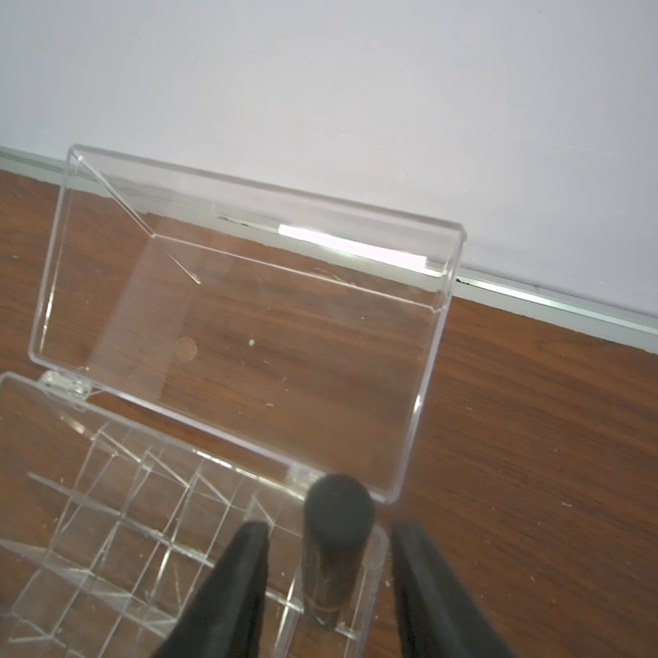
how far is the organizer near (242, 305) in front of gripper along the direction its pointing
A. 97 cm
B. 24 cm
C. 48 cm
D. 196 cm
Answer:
B
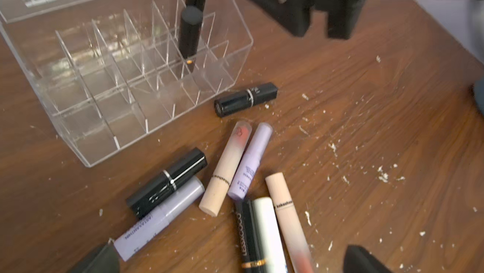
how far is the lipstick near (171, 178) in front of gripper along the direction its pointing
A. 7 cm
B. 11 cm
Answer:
B
